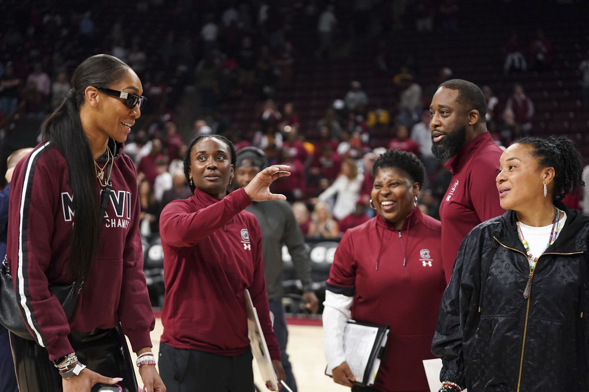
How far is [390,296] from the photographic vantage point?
339 centimetres

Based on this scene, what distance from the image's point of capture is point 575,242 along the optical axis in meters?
2.52

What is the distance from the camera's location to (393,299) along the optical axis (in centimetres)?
338

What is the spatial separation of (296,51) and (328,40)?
3.50 ft

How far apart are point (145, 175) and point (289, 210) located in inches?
295

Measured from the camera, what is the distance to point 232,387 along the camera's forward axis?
321 cm

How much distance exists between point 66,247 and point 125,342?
485 millimetres

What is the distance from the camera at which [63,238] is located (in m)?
2.33

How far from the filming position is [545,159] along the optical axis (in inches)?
106

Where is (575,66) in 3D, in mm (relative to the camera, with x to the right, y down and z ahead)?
(6303, -2912, 15062)

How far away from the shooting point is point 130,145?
1384 cm

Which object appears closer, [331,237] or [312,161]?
[331,237]

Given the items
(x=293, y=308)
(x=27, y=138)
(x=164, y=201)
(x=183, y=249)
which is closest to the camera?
(x=183, y=249)

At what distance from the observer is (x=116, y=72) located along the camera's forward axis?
2.44 metres

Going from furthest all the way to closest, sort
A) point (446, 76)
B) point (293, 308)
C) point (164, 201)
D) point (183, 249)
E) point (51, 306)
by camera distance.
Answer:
point (446, 76)
point (164, 201)
point (293, 308)
point (183, 249)
point (51, 306)

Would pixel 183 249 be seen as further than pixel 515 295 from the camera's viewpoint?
Yes

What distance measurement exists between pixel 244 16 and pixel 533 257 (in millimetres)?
16777

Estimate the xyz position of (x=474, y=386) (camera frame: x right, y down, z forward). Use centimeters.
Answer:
(69, 73, 256)

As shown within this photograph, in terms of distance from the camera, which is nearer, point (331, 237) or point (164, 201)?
point (331, 237)

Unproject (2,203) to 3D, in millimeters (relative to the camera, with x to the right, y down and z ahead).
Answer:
(-1506, 40, 3455)

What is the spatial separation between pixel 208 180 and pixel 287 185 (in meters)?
7.39

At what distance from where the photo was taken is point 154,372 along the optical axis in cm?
257

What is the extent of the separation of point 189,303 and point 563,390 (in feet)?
5.51
